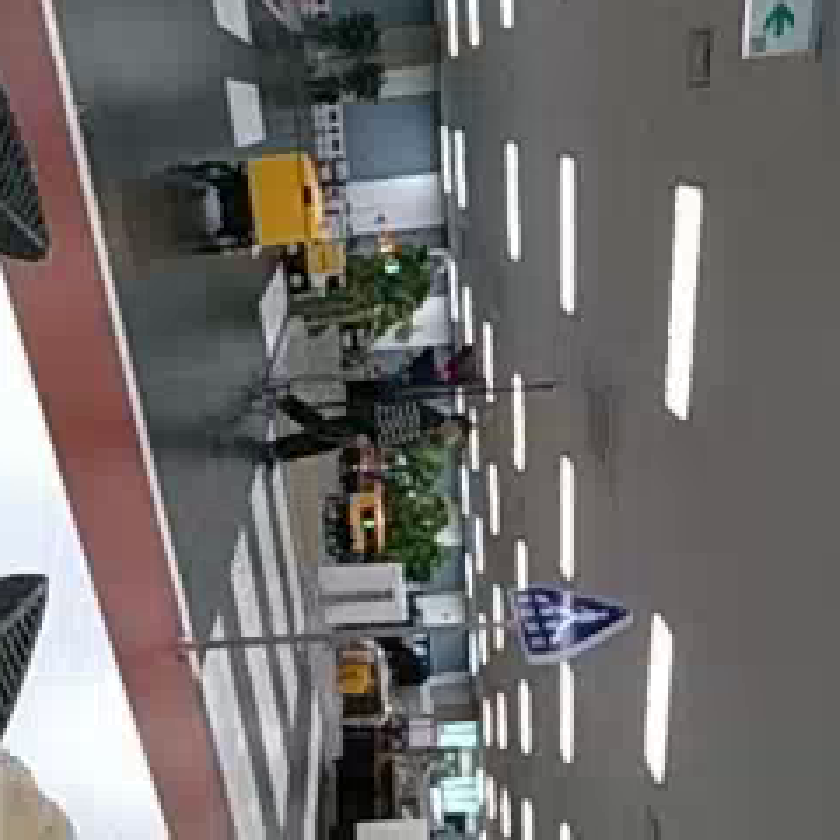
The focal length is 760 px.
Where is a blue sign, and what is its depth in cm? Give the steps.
Pixel: (565, 621)
Opposite edges: (519, 624), (628, 624)
Size in the image = 628 - 519 = 109 px
Real size ≈ 45.4 cm
Depth = focal length · real size / size in the image = 760 · 45.4 / 109 = 316.6 cm
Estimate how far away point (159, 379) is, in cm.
362.1
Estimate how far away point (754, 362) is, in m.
3.40
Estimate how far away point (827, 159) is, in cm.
269.2
